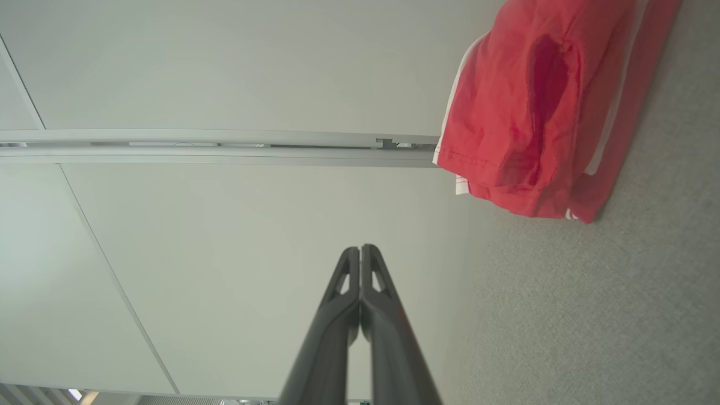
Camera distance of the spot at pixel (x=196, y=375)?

That's 1.092 m.

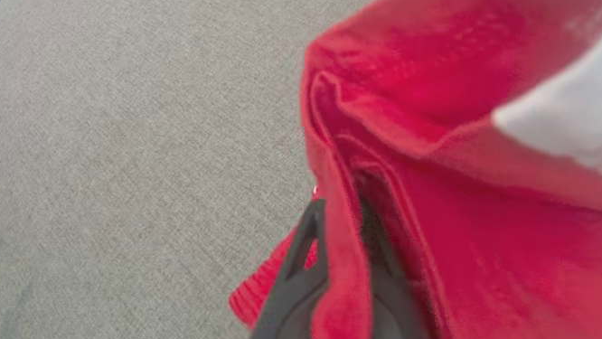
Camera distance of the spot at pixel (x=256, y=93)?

That's 0.244 m.

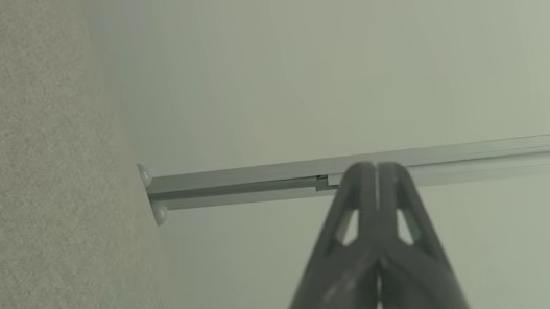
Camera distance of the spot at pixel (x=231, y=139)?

That's 0.740 m.

